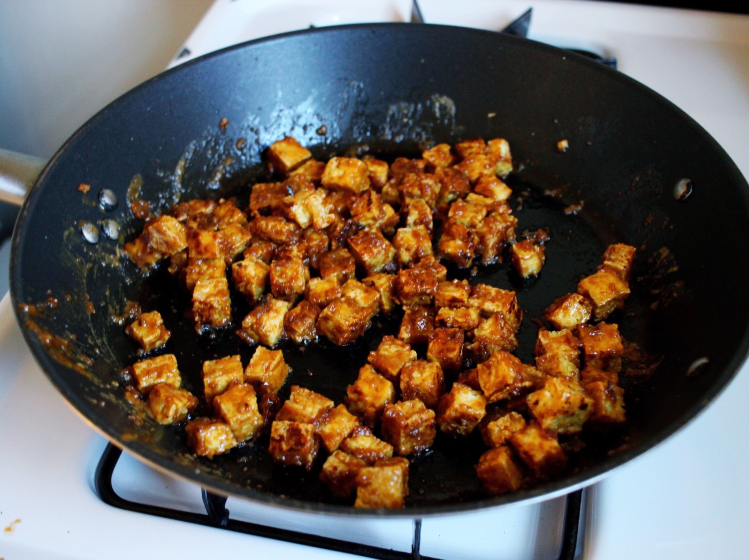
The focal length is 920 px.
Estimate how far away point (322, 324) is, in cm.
37.6
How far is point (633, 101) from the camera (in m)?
0.406
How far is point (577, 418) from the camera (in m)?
0.328
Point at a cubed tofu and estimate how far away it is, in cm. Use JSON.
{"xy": [560, 406], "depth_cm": 32.5}
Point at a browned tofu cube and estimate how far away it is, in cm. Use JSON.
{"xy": [239, 411], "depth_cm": 33.6}
